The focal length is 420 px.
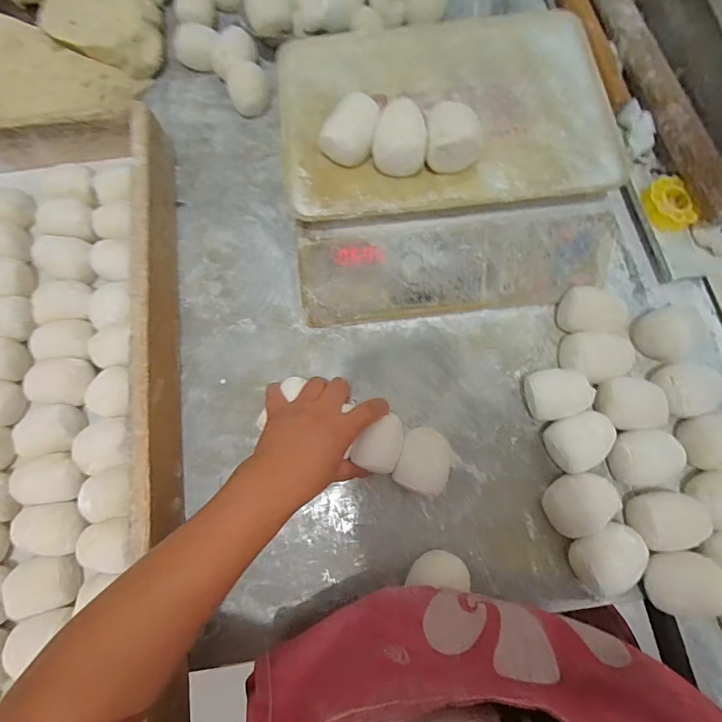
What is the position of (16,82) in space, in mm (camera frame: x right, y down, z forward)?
(-423, -341, 514)

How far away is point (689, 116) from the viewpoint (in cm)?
49.7

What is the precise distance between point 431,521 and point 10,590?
1.310 feet

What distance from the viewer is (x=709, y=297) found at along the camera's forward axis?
50.1 cm

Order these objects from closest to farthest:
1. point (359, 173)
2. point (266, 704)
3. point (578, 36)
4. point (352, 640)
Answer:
point (266, 704), point (352, 640), point (359, 173), point (578, 36)

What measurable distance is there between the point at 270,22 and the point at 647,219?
1.704 feet

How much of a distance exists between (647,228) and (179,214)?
1.840 ft

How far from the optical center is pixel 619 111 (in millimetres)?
548

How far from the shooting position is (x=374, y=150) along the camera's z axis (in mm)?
409

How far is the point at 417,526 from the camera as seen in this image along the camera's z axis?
1.387 feet

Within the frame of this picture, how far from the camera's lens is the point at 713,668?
387 mm

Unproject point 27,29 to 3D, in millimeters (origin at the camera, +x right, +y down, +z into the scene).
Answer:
(-414, -411, 521)

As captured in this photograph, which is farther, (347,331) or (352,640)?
(347,331)

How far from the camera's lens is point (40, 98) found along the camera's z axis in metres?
0.517

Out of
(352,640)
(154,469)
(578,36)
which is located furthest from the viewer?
(578,36)

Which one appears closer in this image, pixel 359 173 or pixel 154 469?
pixel 154 469

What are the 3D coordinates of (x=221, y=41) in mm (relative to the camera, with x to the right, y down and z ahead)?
(-183, -418, 558)

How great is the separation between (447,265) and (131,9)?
0.550m

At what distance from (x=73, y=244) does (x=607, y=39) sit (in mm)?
711

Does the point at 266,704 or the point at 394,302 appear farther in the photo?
the point at 394,302

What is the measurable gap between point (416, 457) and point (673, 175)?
0.453 metres

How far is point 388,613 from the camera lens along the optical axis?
13.10 inches

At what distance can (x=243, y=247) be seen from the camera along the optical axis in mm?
516
